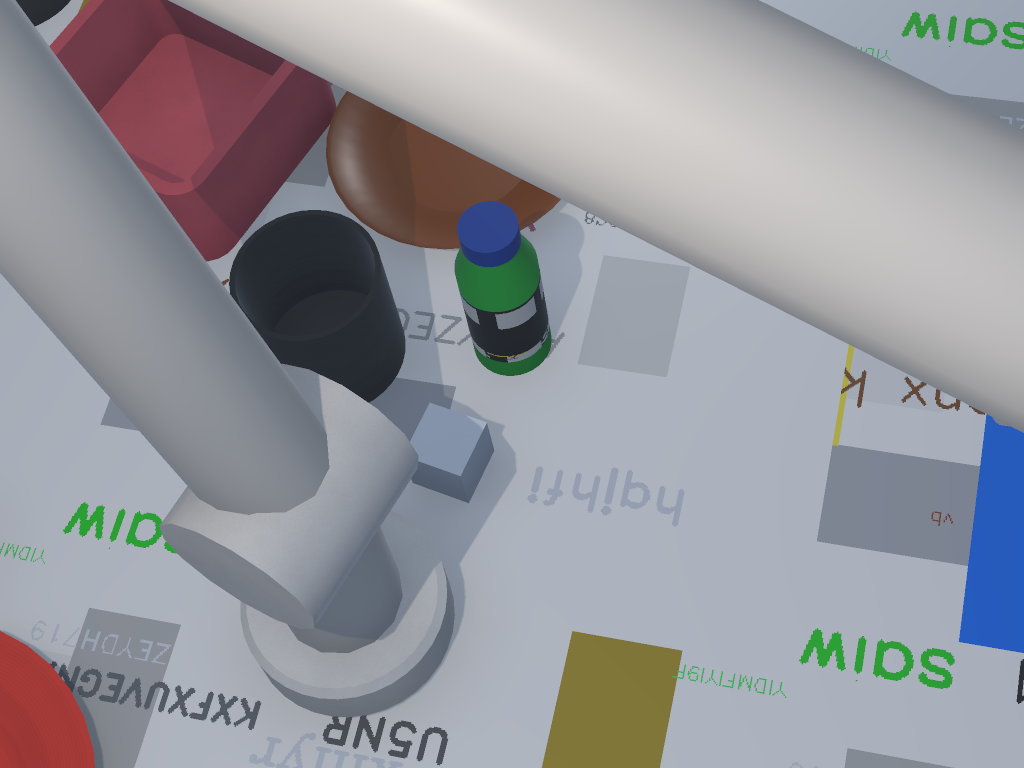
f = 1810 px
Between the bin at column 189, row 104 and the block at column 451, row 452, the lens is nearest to the block.
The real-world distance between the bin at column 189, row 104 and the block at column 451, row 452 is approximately twelve inches.
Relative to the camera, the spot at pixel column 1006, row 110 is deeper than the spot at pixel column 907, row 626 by five inches.
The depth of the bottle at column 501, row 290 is thirty-five inches.
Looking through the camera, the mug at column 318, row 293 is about thirty-nine inches away.
